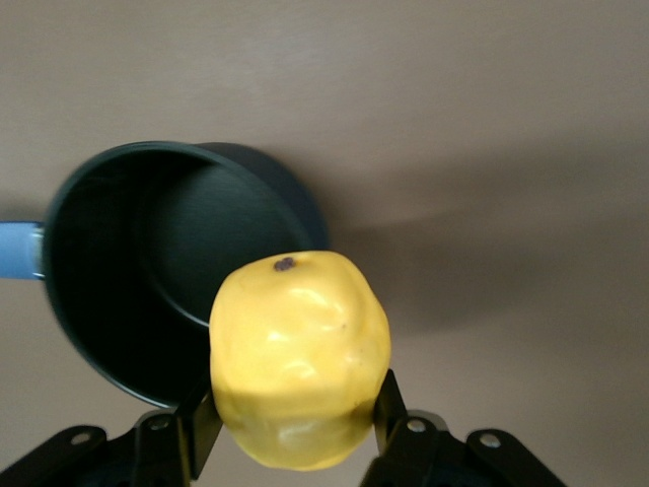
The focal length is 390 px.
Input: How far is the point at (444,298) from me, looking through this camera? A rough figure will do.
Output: roughly 29 centimeters
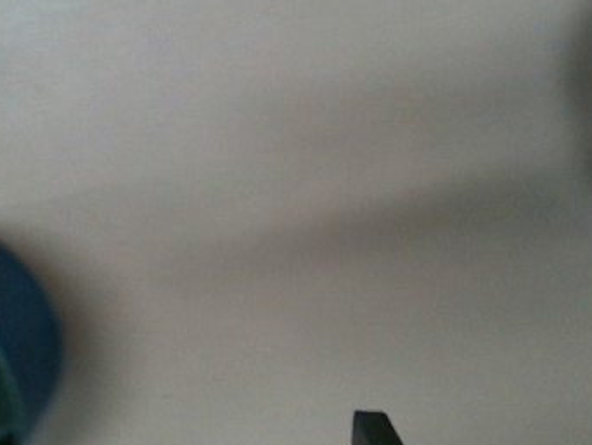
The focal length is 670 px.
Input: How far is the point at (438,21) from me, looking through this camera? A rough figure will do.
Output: roughly 35 centimeters
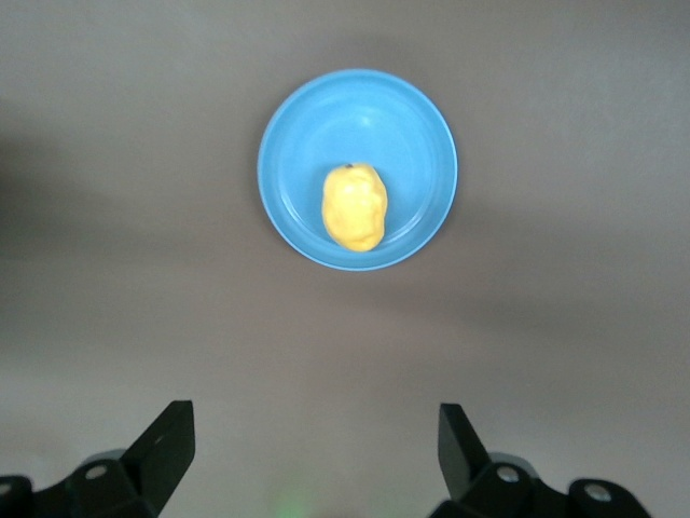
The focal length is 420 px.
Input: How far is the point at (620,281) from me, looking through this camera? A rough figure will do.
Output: roughly 48 centimeters
